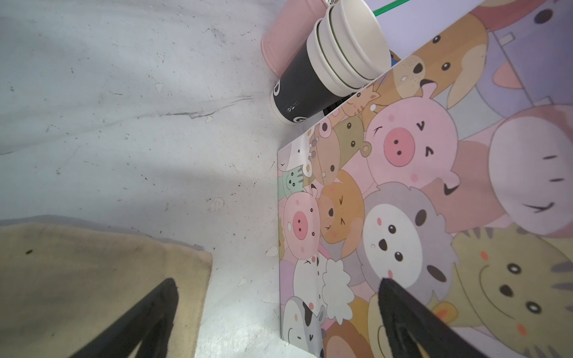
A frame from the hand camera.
the move, not forward, that aims the claw at the cup at 309,87? In millimeters, please. Answer in JSON. Use signs: + is right and up. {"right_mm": 32, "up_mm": 69}
Would the gripper still be short of the cup at 309,87 after advancing 80 millimetres in the direction it points? Answer in JSON. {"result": true}
